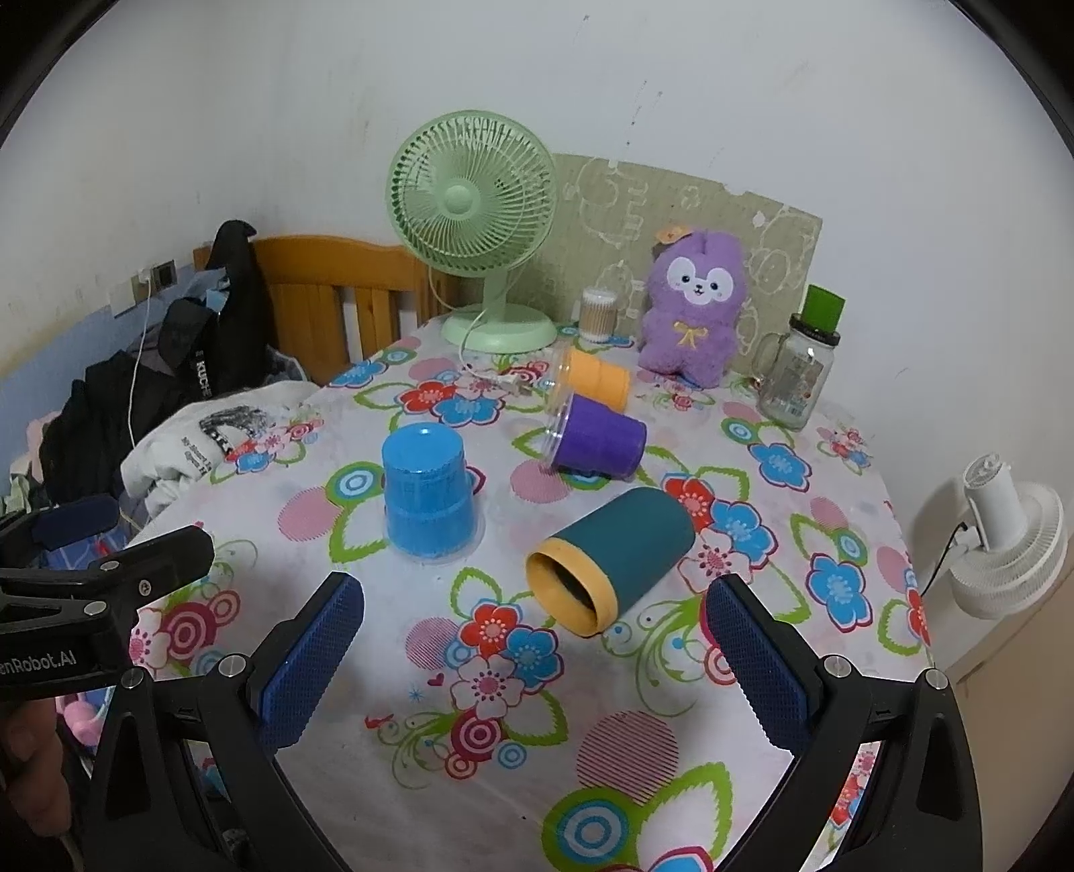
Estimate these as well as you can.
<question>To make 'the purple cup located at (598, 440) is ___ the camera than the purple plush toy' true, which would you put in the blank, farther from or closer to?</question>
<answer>closer to</answer>
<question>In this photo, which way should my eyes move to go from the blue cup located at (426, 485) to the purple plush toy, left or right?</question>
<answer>right</answer>
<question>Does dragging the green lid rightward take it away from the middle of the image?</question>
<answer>yes</answer>
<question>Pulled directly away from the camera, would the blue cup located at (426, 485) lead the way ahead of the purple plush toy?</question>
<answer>no</answer>
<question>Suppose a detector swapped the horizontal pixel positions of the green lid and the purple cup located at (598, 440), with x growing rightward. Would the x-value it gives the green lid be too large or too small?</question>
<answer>too small</answer>
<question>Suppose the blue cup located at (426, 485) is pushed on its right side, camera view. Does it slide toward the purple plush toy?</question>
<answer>no</answer>
